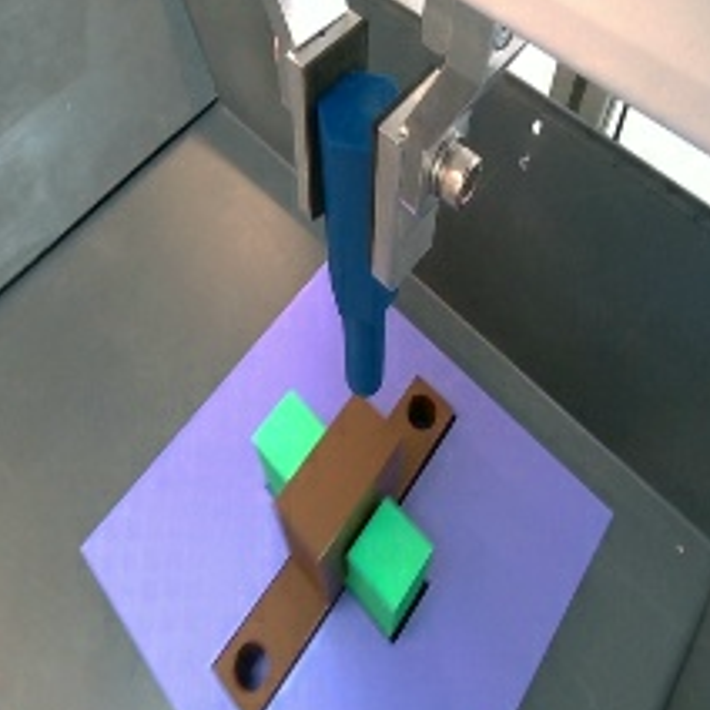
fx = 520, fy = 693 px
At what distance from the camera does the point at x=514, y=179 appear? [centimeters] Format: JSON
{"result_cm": 35.5}
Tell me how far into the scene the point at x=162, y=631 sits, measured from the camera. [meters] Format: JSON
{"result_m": 0.296}
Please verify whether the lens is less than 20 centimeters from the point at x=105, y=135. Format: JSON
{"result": false}
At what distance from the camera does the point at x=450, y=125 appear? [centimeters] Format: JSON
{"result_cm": 10.6}
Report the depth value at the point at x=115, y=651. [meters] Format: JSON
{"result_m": 0.342}
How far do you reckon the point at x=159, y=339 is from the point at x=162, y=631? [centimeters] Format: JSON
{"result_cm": 19.5}
